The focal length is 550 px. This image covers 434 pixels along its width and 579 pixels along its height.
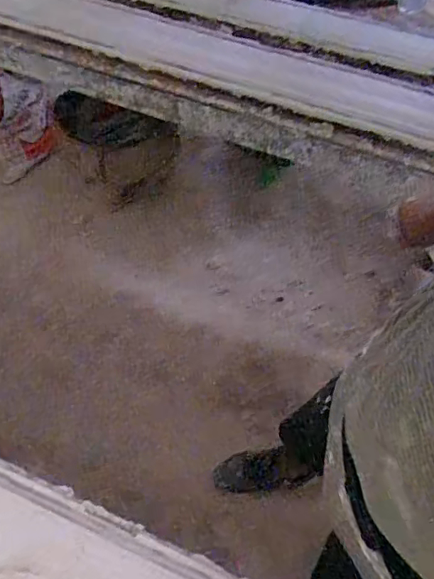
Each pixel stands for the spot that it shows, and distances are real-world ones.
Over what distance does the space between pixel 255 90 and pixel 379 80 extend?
25.4 centimetres

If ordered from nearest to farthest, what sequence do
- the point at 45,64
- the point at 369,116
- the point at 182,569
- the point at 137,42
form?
the point at 182,569 < the point at 369,116 < the point at 137,42 < the point at 45,64

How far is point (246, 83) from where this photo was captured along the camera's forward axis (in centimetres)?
103.4

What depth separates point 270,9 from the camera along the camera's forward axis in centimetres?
122.2

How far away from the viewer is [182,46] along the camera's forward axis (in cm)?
113.4

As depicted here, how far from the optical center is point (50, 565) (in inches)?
24.92

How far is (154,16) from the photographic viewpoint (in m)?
1.185

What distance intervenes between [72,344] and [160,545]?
115.5 cm

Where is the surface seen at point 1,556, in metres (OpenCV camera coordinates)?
(-0.241, 0.298, 0.636)

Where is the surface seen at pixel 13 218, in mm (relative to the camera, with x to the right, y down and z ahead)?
(-654, -231, 1762)

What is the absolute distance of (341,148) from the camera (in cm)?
106.3

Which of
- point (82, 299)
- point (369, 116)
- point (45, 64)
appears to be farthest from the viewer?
point (82, 299)

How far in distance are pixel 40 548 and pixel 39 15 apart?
1.084 meters

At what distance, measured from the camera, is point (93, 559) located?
0.637 meters

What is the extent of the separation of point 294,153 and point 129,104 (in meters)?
0.430

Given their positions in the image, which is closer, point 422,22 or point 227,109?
point 227,109

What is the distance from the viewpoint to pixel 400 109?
103.8 centimetres

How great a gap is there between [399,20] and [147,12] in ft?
1.950

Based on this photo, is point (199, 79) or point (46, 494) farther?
point (199, 79)

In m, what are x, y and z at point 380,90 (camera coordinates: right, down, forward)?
(0.325, -0.396, 1.065)

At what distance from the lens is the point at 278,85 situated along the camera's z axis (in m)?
1.054

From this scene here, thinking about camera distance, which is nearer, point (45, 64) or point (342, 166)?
point (342, 166)

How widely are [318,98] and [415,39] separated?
39.0 cm
